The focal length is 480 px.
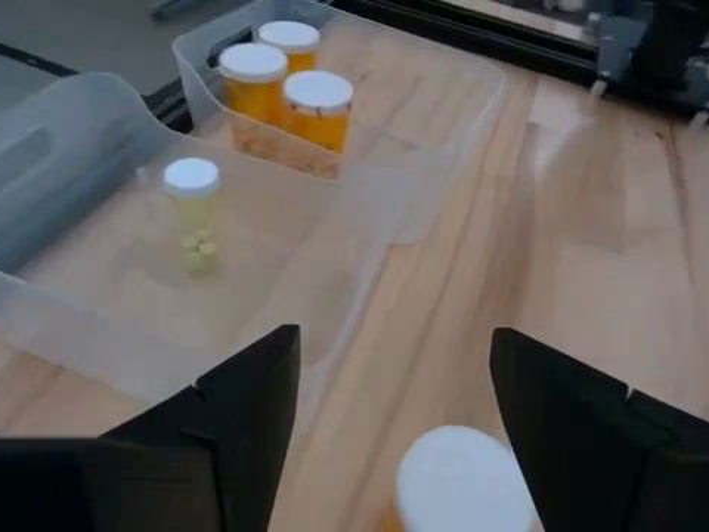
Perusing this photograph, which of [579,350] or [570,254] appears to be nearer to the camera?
[579,350]

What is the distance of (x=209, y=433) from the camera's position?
61 mm

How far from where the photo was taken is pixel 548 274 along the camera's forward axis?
0.324m

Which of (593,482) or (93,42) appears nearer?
(593,482)

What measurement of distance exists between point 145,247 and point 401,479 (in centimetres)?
21.1

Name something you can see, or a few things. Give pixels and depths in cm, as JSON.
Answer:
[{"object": "white cap", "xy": [463, 476], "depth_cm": 16.0}]

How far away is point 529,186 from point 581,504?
35.0cm

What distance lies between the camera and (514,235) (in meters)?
0.345

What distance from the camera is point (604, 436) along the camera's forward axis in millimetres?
66

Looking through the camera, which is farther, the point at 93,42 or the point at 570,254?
the point at 93,42

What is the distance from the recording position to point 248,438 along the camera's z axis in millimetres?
71

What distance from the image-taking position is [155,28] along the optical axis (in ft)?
7.269

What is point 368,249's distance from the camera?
31.6 centimetres

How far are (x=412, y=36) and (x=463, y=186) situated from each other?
0.904ft

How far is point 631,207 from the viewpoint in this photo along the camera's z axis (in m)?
0.389

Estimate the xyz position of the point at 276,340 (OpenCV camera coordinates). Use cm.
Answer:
(-1.6, 1.5, 9.6)

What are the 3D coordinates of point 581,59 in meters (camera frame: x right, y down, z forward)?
(0.257, -0.233, 0.537)

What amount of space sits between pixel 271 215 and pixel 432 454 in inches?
8.16
